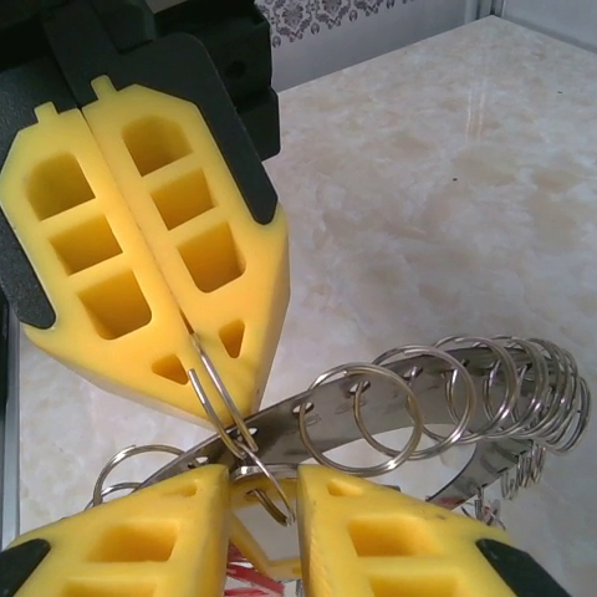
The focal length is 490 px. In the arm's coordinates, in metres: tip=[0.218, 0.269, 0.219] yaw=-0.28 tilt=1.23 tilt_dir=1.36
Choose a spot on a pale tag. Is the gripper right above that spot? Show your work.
Pale tag: pixel (259, 534)
Where the gripper would land: (280, 524)
Gap right in the picture ≈ -0.007 m
Gap up in the picture ≈ 0.001 m
Picture right, in the arm's axes = (cos(yaw), sin(yaw)) = (cos(-0.28), sin(-0.28)) = (0.961, -0.276)
Picture up, in the arm's axes = (-sin(yaw), cos(yaw)) = (0.276, 0.961)
Move = gap right × picture right + gap up × picture up = -0.007 × (0.961, -0.276) + 0.001 × (0.276, 0.961) = (-0.006, 0.003) m
Target = tip + move = (0.218, 0.269) + (-0.006, 0.003) = (0.212, 0.272) m
Length of the move = √((-0.006)² + 0.003²) = 0.007 m
Lined up (within 0.02 m)? 0.007 < 0.02, so yes
